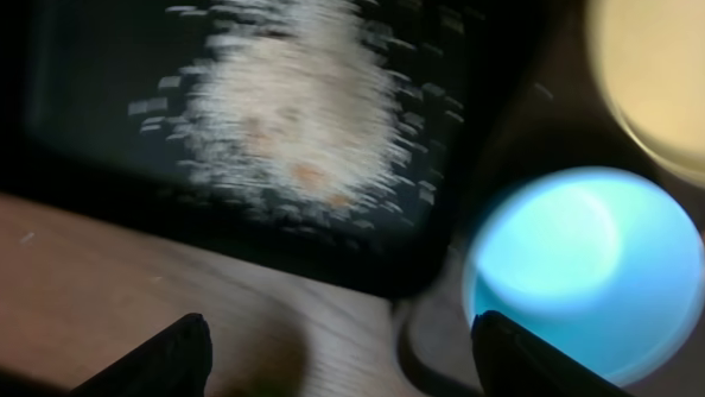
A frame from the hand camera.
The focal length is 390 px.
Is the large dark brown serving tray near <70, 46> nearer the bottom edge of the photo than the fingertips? No
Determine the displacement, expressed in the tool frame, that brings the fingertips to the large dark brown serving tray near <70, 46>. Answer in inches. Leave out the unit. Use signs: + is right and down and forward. (-6, -2, 7)
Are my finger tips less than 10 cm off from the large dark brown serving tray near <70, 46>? No
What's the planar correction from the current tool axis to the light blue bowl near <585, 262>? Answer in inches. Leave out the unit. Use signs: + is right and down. (6, 3)
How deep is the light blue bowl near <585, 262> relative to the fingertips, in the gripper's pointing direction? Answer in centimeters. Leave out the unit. 13
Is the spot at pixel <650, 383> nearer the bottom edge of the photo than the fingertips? Yes
